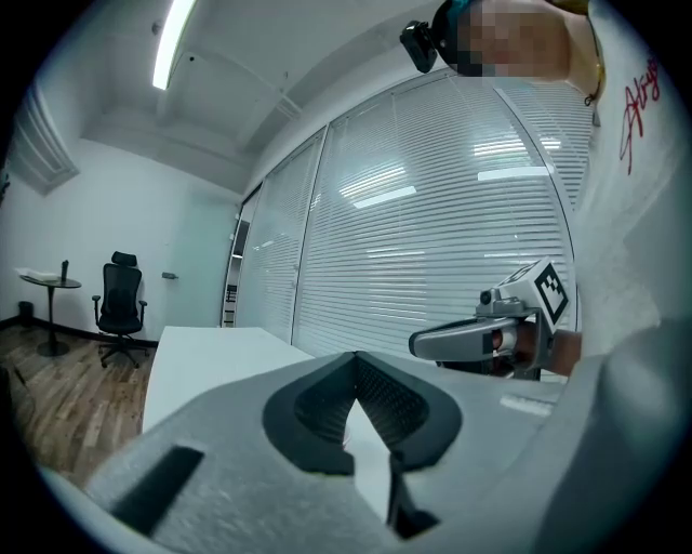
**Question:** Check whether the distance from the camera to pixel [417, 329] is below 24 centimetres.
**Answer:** no

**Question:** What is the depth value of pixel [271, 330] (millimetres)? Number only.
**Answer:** 999

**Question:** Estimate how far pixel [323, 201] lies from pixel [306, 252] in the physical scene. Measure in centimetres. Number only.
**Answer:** 31.9

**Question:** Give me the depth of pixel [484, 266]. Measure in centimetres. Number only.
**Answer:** 41.5

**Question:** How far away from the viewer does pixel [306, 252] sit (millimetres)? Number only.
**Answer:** 910

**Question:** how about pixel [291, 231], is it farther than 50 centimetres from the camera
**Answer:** yes

